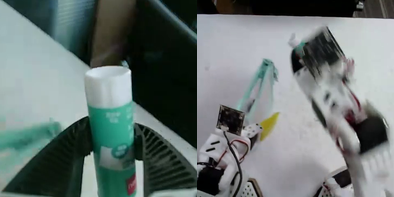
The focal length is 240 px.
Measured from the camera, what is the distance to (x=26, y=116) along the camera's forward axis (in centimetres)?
45.7

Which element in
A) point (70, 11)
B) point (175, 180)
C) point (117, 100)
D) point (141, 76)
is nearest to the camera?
point (175, 180)

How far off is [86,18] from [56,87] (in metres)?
0.796

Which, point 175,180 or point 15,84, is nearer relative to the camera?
point 175,180

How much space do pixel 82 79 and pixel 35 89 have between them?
0.348ft

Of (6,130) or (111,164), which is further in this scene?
(6,130)

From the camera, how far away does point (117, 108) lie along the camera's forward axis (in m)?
0.118

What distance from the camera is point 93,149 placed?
132mm

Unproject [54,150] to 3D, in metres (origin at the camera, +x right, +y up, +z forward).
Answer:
(-0.018, -0.021, 0.106)

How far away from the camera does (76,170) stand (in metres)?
0.100

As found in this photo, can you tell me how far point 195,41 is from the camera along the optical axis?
1.509ft

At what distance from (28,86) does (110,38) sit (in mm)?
883

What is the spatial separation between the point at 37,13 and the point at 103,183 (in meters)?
0.973

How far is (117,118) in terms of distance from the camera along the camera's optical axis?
119mm

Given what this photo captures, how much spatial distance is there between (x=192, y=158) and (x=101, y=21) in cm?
81.6

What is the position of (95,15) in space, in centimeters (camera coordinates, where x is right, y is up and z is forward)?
(-1.5, 37.3, 108.5)

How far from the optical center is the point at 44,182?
0.087m

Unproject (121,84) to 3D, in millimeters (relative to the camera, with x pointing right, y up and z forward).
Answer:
(11, 6, 116)

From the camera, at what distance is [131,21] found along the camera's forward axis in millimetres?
1423

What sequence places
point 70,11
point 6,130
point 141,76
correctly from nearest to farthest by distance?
point 6,130
point 141,76
point 70,11

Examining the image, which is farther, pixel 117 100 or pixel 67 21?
pixel 67 21

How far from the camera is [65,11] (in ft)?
3.617

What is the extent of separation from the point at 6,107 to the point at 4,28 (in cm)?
23.2
